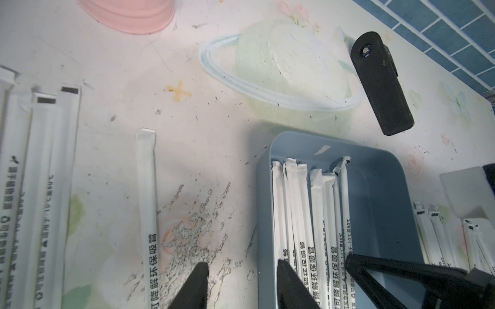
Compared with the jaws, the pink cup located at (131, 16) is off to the left.
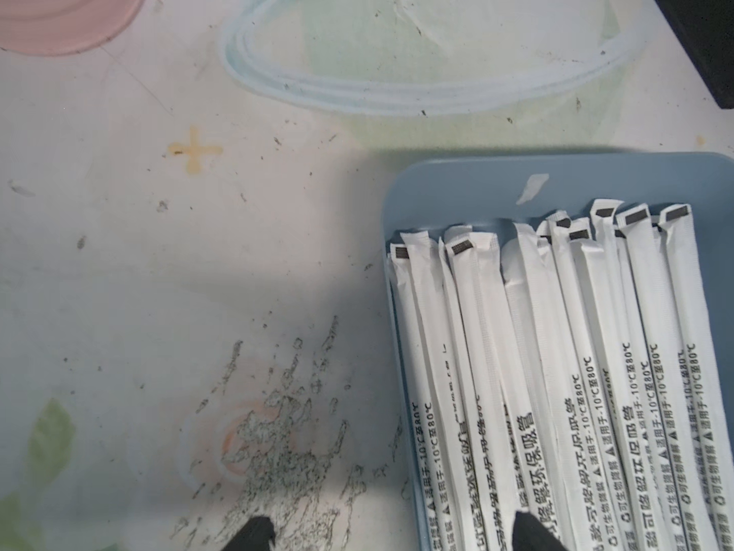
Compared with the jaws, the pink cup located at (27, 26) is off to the left.
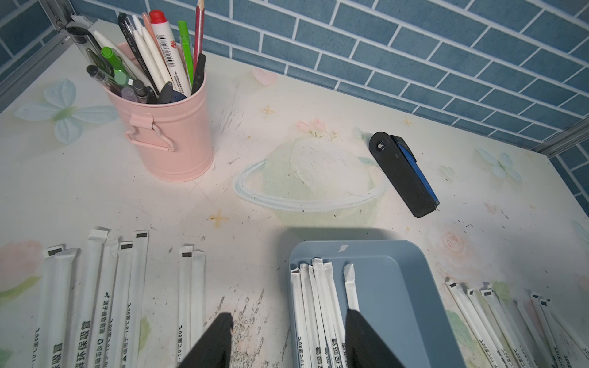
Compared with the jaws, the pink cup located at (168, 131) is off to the left.
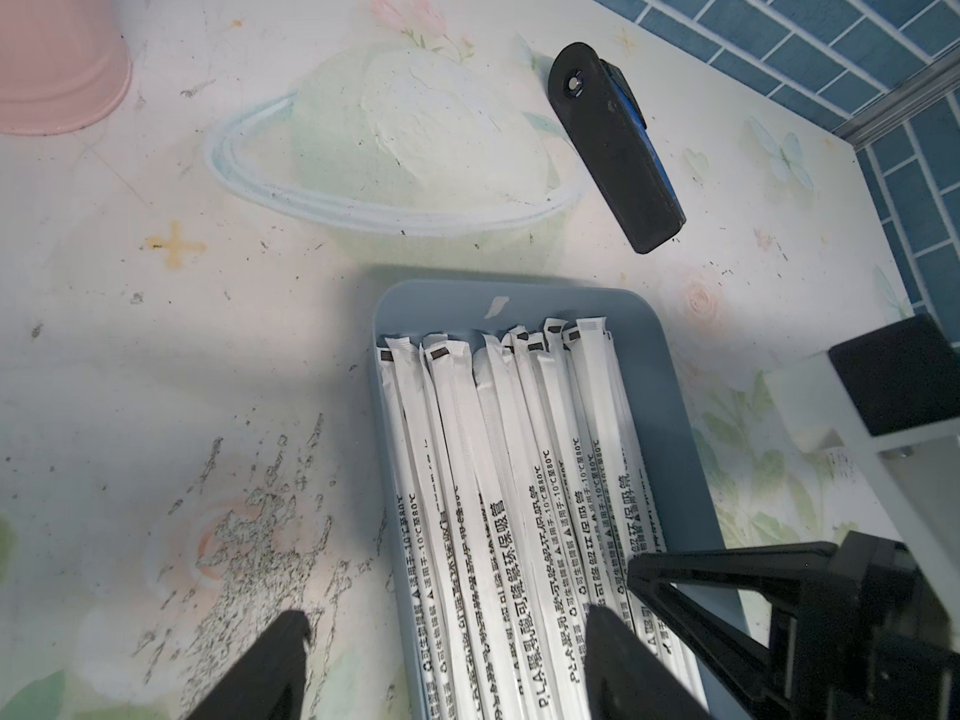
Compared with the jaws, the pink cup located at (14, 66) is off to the left.
